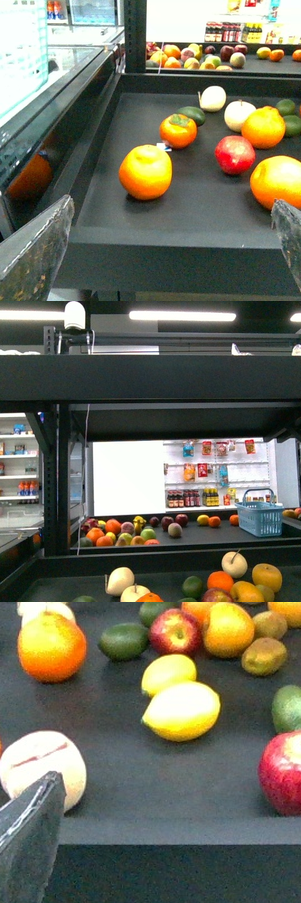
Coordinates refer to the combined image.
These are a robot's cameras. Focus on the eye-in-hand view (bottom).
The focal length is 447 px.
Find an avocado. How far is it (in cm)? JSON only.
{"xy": [296, 708], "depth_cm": 52.1}
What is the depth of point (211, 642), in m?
0.705
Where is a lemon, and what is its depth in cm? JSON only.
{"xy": [180, 711], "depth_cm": 51.5}
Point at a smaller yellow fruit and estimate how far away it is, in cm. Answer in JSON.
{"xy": [168, 674], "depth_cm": 59.5}
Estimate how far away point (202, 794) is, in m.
0.454
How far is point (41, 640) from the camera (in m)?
0.628
